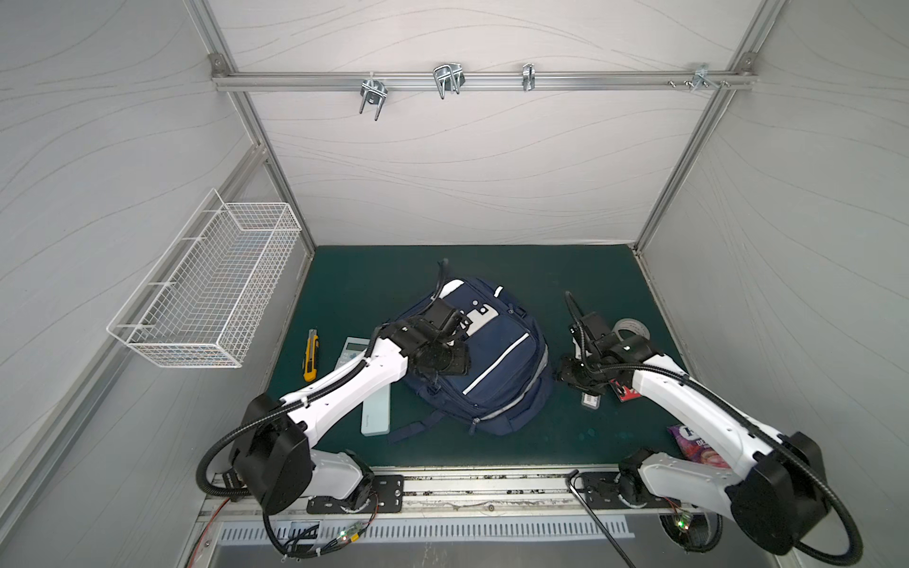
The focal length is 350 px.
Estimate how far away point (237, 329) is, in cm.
59.9
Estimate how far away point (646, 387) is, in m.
0.546
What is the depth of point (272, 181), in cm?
102.1
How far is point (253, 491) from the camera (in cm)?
43.0
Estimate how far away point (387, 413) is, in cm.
84.9
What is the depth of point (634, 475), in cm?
66.5
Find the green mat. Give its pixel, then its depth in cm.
(331, 273), 120.2 cm
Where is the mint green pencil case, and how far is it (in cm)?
(376, 416), 83.9 cm
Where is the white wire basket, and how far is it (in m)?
(238, 253), 0.780 m
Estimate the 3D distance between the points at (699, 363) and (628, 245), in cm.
46.5
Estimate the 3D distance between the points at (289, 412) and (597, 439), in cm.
71.6
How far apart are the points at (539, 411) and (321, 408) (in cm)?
54.7
